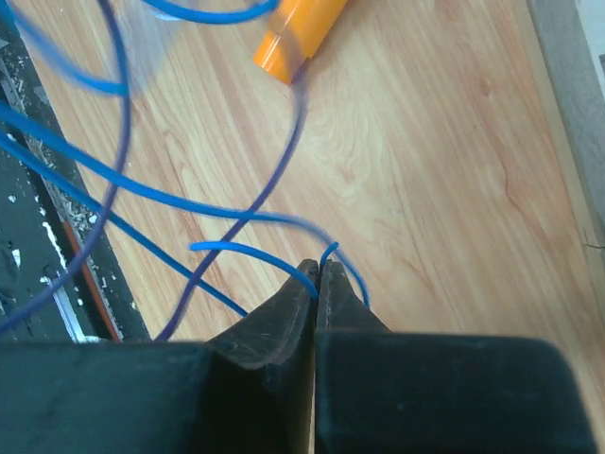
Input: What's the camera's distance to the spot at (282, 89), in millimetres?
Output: The camera is 250 millimetres from the spot at (282, 89).
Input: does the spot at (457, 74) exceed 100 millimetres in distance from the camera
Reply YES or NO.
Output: YES
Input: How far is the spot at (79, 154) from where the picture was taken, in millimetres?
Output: The camera is 295 millimetres from the spot at (79, 154).
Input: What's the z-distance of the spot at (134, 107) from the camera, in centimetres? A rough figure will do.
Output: That's 28 centimetres.
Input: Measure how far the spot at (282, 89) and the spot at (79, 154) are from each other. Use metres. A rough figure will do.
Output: They're about 0.15 metres apart.
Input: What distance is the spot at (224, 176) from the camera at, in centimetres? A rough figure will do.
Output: Roughly 26 centimetres.
